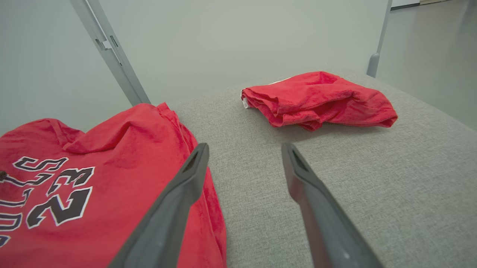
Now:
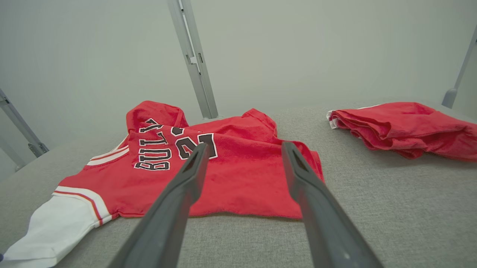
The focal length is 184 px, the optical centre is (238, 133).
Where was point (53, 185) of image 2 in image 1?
out of view
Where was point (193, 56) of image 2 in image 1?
[105, 39]
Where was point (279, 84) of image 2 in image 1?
[211, 64]
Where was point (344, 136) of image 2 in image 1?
[255, 114]
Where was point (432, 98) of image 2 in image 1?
[357, 64]
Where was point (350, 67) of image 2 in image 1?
[278, 40]
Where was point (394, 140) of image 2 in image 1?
[284, 116]
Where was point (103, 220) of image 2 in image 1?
out of view
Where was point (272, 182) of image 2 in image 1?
[164, 181]
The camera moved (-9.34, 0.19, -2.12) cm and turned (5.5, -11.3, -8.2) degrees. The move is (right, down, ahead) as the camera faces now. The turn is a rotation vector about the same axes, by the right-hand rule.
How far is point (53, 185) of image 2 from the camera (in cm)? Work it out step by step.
Match in image 1: out of view, so can't triangulate
Depth by eye ≈ 33.4 cm
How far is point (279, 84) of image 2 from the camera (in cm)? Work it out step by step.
Match in image 1: (211, 64)
Lens distortion: small
With the camera's turn undone = (211, 64) rotated by (-5.5, 11.3, 8.2) degrees = (256, 83)
Shift in x = 256 − 279 = -23 px
Pixels from centre = 256 − 238 = 18 px
Depth = (focal length × move right − pixels from centre × move ahead) ÷ shift = (184 × (-9.34) − 18 × (-2.12)) ÷ (-23) = (-1718.56 − (-38.16)) ÷ (-23) = -1680.4 ÷ (-23) = 73.1 cm
